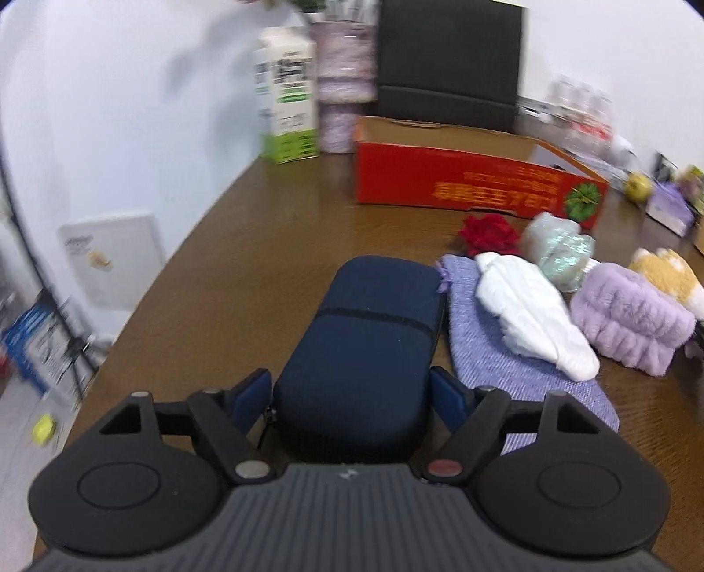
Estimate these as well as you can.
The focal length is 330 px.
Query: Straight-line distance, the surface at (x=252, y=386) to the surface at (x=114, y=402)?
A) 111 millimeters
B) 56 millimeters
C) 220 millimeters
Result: A
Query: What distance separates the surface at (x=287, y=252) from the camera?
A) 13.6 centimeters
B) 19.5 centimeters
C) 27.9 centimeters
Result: C
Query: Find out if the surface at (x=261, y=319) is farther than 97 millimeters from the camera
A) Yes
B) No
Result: A
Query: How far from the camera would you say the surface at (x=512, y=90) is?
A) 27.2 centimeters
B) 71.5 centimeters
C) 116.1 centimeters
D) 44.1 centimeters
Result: D
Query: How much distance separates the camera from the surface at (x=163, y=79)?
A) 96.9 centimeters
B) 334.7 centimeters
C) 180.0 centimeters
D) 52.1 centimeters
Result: D
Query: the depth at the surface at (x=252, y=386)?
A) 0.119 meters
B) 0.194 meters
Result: A
